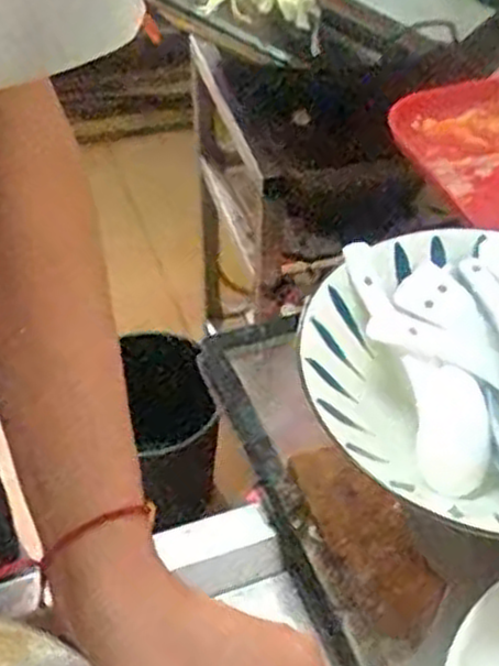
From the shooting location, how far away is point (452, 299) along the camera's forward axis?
0.456 meters

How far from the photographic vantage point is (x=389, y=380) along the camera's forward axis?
0.441 m

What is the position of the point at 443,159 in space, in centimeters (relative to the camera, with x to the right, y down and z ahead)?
(14.6, -13.1, 62.8)

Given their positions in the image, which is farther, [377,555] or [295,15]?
[295,15]

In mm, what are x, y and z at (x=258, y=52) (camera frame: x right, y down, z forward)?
(11, -312, 938)

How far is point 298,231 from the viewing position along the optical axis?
101.6 cm

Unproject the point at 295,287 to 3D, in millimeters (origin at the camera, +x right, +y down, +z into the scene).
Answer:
(56, -55, 1035)

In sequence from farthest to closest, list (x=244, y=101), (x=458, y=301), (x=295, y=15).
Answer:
(x=244, y=101) → (x=295, y=15) → (x=458, y=301)

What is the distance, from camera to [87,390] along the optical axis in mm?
329

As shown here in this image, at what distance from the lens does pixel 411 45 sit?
2.774 ft

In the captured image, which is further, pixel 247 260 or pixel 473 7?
pixel 247 260

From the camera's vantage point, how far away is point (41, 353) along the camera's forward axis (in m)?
0.328

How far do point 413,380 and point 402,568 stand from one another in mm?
95

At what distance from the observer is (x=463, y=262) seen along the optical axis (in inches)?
18.54

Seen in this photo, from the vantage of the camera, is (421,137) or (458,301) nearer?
(458,301)

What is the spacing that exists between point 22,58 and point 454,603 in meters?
0.307

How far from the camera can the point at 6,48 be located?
30.8cm

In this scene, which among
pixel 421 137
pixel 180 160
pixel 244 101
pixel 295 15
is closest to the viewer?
pixel 421 137

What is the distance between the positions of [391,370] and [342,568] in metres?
0.104

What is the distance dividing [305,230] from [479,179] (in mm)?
410

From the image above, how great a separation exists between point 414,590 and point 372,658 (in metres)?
0.044

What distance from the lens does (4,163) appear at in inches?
13.06

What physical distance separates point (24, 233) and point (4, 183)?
2.1 centimetres
